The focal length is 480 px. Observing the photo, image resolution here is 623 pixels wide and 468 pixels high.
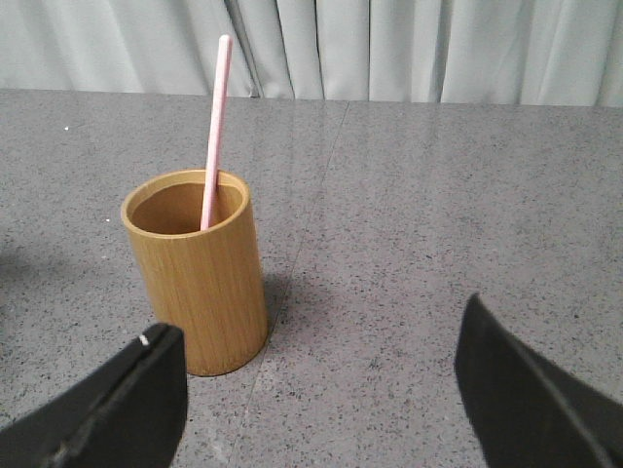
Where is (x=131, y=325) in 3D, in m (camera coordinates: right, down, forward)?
(-0.146, 0.085, 0.400)

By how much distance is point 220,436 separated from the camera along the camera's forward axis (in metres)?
0.318

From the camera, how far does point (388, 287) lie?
0.422m

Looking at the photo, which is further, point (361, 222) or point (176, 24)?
point (176, 24)

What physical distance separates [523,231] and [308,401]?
27.8cm

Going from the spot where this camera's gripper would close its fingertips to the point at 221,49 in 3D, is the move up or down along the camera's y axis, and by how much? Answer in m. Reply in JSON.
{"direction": "up", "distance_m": 0.149}

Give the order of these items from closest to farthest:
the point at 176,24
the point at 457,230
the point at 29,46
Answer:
1. the point at 457,230
2. the point at 176,24
3. the point at 29,46

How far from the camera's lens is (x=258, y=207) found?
532mm

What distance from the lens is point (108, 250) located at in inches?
18.98

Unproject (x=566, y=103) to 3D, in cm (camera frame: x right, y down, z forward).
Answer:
(37.1, -17.1, 69.7)

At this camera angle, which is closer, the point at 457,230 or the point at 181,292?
the point at 181,292

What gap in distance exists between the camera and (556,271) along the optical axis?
426 mm

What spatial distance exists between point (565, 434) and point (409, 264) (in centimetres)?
37.8

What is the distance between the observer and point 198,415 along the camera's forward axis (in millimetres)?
331

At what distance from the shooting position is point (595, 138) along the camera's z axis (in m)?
0.615

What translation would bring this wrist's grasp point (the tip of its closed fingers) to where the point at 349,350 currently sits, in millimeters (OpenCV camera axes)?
(29, 66, 252)

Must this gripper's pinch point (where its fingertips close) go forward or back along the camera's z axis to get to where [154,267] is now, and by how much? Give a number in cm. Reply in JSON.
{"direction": "forward", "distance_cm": 18.2}

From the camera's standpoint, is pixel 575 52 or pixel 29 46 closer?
pixel 575 52

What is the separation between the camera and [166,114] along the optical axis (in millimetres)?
742

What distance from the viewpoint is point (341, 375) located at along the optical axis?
0.351 meters

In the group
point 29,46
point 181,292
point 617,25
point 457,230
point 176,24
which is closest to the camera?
point 181,292

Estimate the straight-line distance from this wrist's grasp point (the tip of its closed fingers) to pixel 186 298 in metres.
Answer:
0.209

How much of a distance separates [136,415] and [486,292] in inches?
14.58

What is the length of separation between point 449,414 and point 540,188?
0.313 meters

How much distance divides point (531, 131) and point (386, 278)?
352 mm

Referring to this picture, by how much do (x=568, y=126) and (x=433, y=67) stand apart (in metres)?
0.200

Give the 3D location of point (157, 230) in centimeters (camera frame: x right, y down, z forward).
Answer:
(-10.8, 0.6, 34.3)
